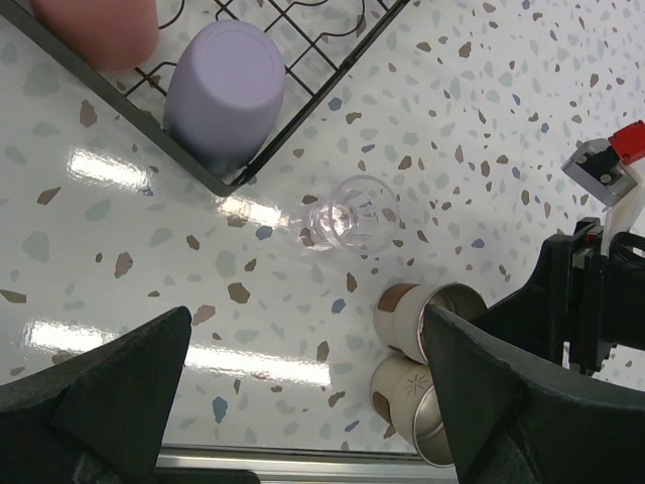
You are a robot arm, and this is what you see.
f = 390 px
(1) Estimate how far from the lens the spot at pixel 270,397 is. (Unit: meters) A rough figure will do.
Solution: Roughly 0.35 m.
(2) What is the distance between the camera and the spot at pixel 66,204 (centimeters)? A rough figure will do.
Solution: Depth: 29 cm.
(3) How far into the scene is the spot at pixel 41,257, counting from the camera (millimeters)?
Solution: The camera is 287 mm from the spot at pixel 41,257.
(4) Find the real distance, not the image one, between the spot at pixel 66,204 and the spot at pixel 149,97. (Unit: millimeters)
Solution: About 107 mm.
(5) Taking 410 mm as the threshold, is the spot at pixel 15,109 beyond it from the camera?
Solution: no
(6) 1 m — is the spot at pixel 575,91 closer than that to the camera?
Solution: yes
